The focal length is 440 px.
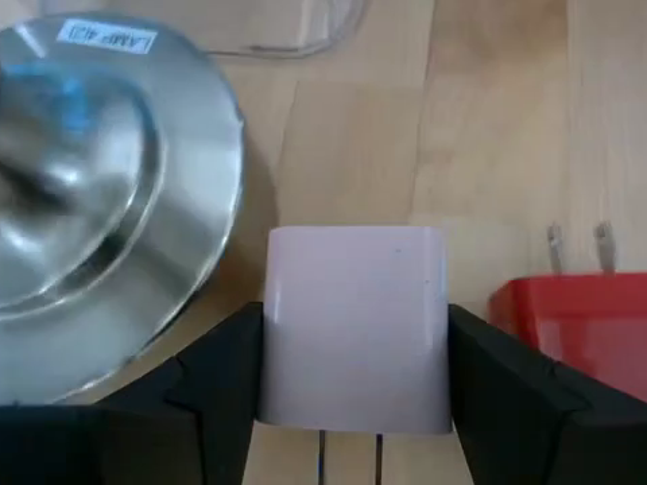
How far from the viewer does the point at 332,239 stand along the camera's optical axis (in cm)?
9.9

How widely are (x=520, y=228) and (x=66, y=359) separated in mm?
132

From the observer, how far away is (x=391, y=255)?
3.79 inches

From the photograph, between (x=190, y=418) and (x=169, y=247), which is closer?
(x=190, y=418)

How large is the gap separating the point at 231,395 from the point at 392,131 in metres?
0.108

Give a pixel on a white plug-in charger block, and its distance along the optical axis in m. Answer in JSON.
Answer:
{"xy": [353, 330], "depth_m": 0.092}

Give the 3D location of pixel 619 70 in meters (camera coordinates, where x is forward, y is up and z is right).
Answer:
(0.152, 0.059, 0.101)

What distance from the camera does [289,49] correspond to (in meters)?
0.169

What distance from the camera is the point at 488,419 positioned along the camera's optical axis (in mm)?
81

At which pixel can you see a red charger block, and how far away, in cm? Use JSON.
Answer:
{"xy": [613, 336], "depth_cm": 9.9}

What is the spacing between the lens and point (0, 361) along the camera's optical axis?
10.3cm

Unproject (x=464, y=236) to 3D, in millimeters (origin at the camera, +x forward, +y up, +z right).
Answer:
(138, 2, 44)

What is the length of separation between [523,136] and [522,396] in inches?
4.09

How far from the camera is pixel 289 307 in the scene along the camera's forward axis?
0.096 meters

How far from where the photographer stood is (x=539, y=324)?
0.102m

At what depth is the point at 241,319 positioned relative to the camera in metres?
0.093

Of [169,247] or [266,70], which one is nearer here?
[169,247]

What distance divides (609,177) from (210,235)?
124 millimetres

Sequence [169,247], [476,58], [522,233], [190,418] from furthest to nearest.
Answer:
[476,58] > [522,233] > [169,247] > [190,418]
